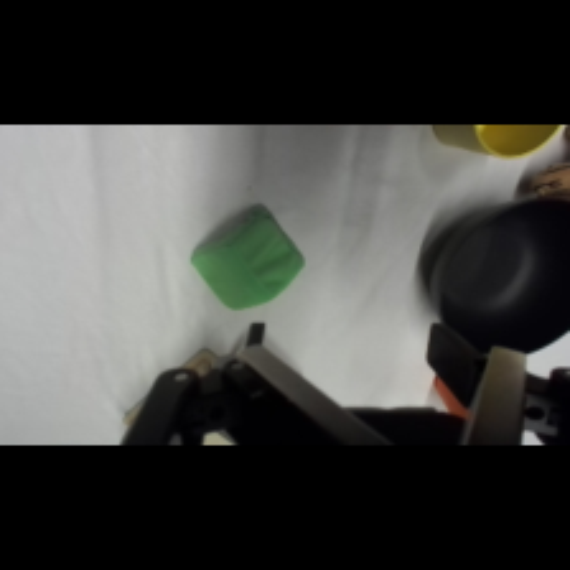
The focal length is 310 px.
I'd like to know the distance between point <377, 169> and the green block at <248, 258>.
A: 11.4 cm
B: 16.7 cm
B
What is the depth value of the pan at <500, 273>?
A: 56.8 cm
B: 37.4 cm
B
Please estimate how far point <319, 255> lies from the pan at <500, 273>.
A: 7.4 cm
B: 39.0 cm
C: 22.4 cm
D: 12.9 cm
C
